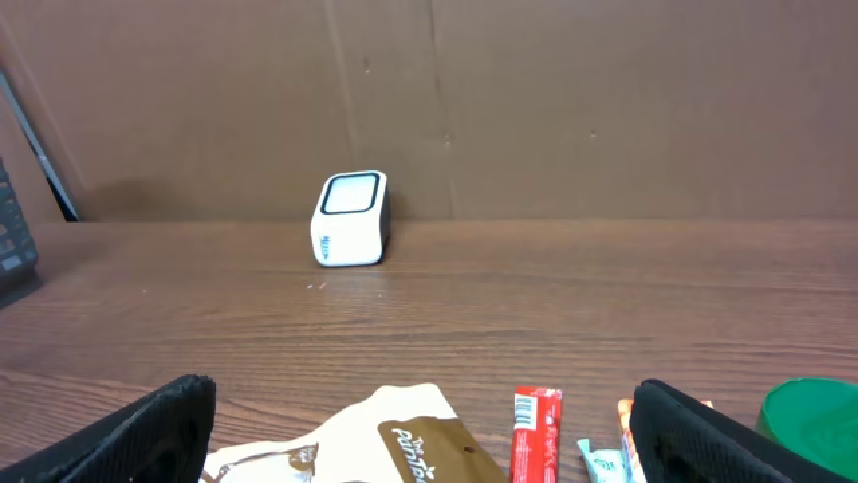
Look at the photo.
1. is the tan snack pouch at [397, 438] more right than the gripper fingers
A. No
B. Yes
A
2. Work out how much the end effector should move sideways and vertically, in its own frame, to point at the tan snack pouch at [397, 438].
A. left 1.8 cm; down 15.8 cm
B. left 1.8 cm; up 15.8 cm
A
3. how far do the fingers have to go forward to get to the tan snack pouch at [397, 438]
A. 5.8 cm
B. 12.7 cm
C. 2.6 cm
B
